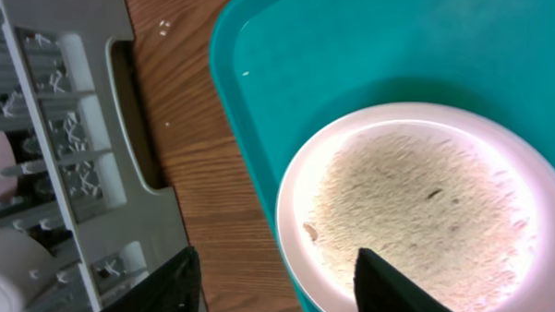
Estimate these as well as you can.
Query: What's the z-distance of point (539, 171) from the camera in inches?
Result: Around 6.9 inches.
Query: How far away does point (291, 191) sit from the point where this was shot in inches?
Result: Around 9.2 inches.
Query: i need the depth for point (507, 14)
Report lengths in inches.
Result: Around 6.8 inches.
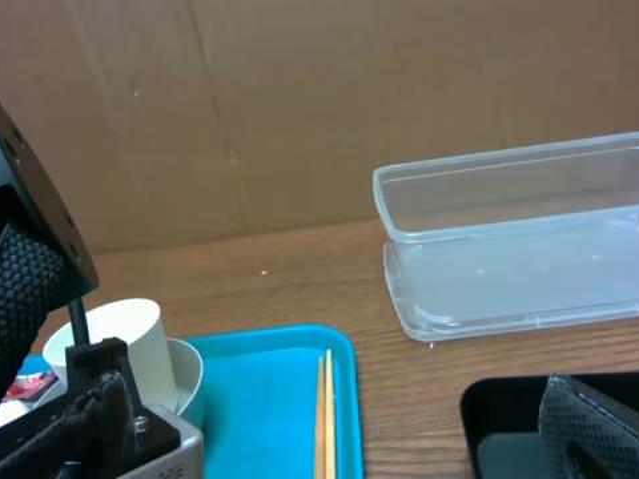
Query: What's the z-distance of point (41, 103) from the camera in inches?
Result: Around 22.7 inches.
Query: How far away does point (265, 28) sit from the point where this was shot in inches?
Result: Around 20.5 inches.
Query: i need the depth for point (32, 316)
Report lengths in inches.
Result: Around 3.7 inches.
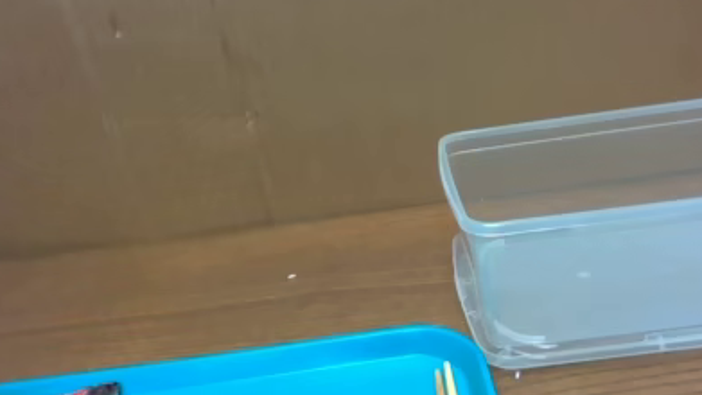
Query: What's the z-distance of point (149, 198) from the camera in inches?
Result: Around 25.7 inches.
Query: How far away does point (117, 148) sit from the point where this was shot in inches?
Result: Around 24.8 inches.
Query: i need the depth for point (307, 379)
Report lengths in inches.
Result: Around 15.4 inches.
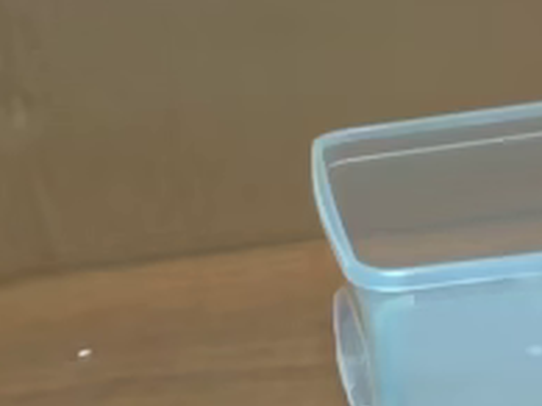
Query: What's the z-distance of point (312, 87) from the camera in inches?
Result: Around 23.5 inches.
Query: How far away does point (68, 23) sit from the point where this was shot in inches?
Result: Around 22.6 inches.
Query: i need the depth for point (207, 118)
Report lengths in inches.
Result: Around 23.7 inches.
